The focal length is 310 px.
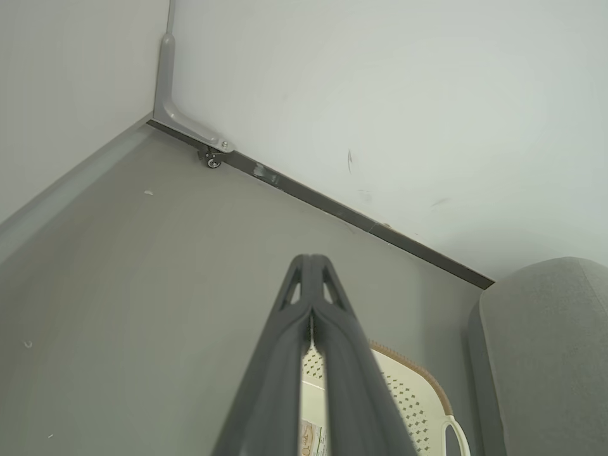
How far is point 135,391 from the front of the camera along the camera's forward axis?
46.2 centimetres

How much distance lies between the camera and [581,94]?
59.9cm

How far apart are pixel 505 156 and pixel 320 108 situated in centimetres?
46.0

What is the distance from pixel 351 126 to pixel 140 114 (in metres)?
0.51

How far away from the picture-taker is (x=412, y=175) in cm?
81.0

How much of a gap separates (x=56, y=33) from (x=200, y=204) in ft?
1.31

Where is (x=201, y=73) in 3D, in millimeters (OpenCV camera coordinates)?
(-252, -378, 775)

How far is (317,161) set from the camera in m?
0.85

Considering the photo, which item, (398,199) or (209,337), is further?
(398,199)

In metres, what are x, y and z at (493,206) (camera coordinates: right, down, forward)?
(0.510, -0.059, 0.803)

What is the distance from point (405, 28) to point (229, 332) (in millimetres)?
695

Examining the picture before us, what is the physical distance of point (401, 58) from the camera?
0.65 metres

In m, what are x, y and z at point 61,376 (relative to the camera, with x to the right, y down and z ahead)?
(-0.354, 0.216, 0.439)

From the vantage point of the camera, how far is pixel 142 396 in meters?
0.46

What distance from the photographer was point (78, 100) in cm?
54.2

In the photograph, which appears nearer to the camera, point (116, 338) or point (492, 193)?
point (116, 338)

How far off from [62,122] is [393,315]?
789 mm

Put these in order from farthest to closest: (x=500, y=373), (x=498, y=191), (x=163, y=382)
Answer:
(x=498, y=191) → (x=500, y=373) → (x=163, y=382)

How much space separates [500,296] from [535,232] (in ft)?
0.86

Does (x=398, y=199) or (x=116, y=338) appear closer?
(x=116, y=338)

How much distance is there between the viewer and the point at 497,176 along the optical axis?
0.75m

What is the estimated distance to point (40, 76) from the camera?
17.73 inches

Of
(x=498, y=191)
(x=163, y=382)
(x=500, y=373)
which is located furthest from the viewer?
(x=498, y=191)
